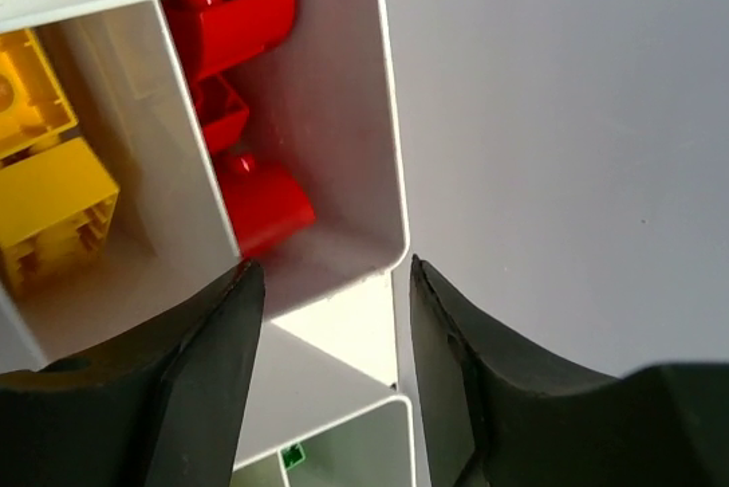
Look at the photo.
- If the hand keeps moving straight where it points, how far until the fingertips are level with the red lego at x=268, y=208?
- 31 millimetres
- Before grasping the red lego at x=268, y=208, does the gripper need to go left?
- yep
